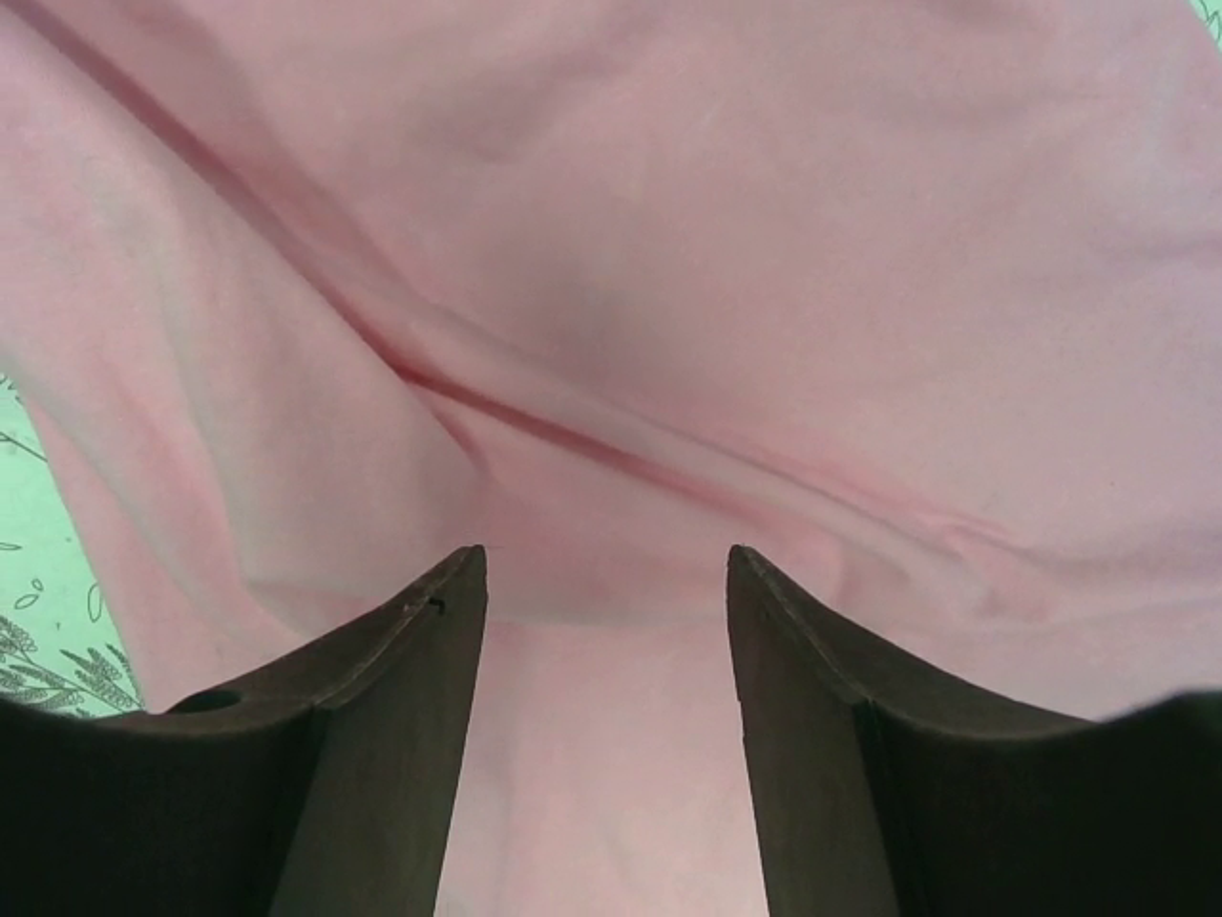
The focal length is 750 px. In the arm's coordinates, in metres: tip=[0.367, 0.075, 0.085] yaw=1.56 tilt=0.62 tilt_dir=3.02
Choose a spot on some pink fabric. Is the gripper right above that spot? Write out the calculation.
Pink fabric: at (608, 291)
Spot straight below the gripper: (589, 471)
Gap right in the image ≈ 0.005 m
Gap up in the image ≈ 0.050 m
Image right, in the arm's axes = (cos(yaw), sin(yaw)) = (cos(1.56), sin(1.56)) = (0.011, 1.000)
Image up, in the arm's axes = (-sin(yaw), cos(yaw)) = (-1.000, 0.011)
Move = gap right * image right + gap up * image up = 0.005 * (0.011, 1.000) + 0.050 * (-1.000, 0.011) = (-0.050, 0.006) m
New position = tip + move = (0.367, 0.075) + (-0.050, 0.006) = (0.317, 0.081) m
Distance to move = sqrt((-0.050)^2 + 0.006^2) = 0.050 m
Lined up (within 0.02 m)? 0.050 >= 0.02, so no
